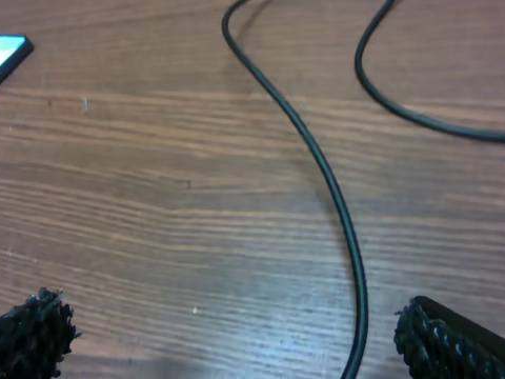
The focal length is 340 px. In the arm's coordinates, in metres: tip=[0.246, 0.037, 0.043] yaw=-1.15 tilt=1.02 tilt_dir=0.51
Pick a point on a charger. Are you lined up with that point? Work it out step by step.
Charger: at (338, 200)
Going straight down, the gripper lands at: (259, 345)
Gap right in the image ≈ 0.038 m
Gap up in the image ≈ 0.058 m
Image right, in the arm's axes = (cos(yaw), sin(yaw)) = (cos(-1.15), sin(-1.15)) = (0.408, -0.913)
Image up, in the arm's axes = (-sin(yaw), cos(yaw)) = (0.913, 0.408)
Move = gap right · image right + gap up · image up = 0.038 · (0.408, -0.913) + 0.058 · (0.913, 0.408) = (0.068, -0.011) m
Target = tip + move = (0.246, 0.037) + (0.068, -0.011) = (0.314, 0.026) m
Length of the move = √(0.068² + (-0.011)²) = 0.069 m
Lined up (within 0.02 m)? 0.069 ≥ 0.02, so no
